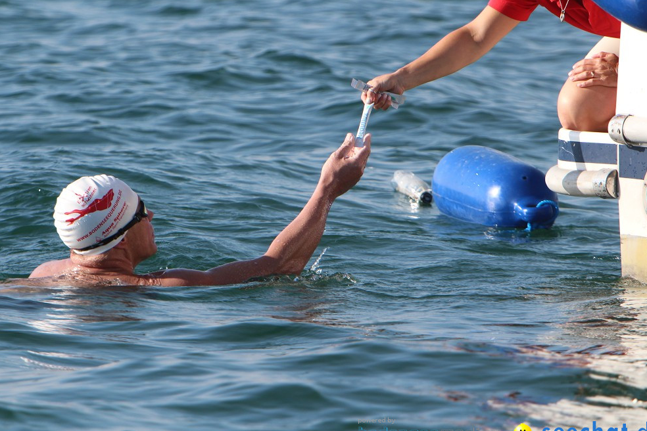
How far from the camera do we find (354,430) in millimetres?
7529

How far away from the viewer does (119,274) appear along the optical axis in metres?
11.4

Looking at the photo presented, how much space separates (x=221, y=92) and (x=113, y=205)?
1488cm

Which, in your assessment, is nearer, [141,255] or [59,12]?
[141,255]

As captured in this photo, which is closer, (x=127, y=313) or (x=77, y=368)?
(x=77, y=368)

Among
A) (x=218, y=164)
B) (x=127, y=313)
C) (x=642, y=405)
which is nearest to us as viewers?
(x=642, y=405)

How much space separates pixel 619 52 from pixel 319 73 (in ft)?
56.5

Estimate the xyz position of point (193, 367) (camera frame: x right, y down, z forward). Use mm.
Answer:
(-634, 743, 8934)

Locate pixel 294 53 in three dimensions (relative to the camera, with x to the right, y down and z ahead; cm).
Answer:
(-47, -263, 2971)

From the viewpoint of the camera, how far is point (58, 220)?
11052 millimetres

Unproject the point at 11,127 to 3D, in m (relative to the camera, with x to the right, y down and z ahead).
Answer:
(-3.70, -1.05, 21.69)

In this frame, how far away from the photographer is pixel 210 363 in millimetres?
9075

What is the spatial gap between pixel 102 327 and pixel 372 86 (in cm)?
233

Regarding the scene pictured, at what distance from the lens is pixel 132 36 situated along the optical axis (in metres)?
31.9

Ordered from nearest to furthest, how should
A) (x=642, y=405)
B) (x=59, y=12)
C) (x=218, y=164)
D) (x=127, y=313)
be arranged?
(x=642, y=405)
(x=127, y=313)
(x=218, y=164)
(x=59, y=12)

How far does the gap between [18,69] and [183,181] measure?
9.82m

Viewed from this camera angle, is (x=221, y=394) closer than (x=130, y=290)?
Yes

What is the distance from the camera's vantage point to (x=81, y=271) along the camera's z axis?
11.4m

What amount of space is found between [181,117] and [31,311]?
12.9 m

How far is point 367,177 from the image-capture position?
65.4 ft

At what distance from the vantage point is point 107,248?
1125 centimetres

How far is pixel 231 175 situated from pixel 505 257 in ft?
17.2

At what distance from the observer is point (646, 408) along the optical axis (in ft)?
25.3
